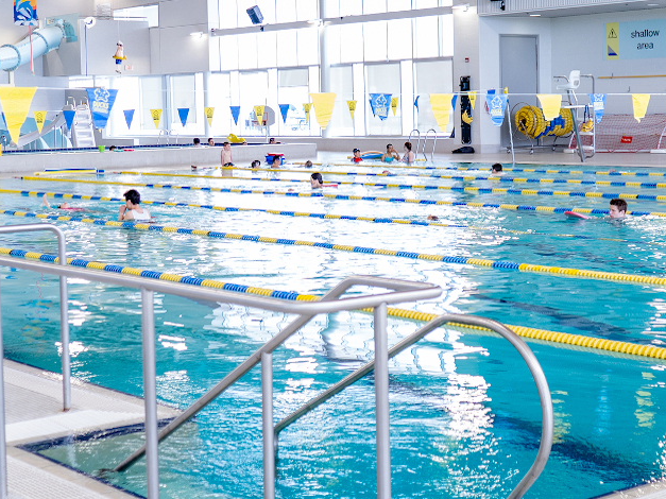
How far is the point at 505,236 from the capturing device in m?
11.3

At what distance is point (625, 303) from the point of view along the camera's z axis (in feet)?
24.5

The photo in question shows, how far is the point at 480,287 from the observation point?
8.15 metres

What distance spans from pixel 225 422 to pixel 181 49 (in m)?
32.7

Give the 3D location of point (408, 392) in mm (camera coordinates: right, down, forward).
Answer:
(308, 585, 5153)

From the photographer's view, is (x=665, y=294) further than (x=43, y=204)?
No

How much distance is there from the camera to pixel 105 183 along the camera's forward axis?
65.5 ft

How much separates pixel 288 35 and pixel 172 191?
16.4m

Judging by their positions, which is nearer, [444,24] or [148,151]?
[148,151]

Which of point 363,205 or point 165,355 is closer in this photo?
point 165,355

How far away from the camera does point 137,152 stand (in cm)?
2453

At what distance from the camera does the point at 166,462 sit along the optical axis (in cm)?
409

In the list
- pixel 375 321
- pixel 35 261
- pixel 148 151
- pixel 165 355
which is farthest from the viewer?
pixel 148 151

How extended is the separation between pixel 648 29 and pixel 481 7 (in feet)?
12.2

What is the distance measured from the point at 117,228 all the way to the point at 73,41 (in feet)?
83.3

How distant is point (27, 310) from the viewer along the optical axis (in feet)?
24.9

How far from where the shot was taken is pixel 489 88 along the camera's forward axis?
2858cm

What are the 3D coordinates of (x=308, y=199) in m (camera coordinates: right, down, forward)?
(-0.31, -0.65, 16.08)

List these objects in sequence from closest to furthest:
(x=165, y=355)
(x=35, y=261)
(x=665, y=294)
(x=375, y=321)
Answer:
1. (x=375, y=321)
2. (x=35, y=261)
3. (x=165, y=355)
4. (x=665, y=294)

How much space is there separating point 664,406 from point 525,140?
24.8 metres

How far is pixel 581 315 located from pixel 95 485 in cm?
417

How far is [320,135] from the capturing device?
111ft

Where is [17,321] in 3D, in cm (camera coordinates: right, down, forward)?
(-182, 41, 724)
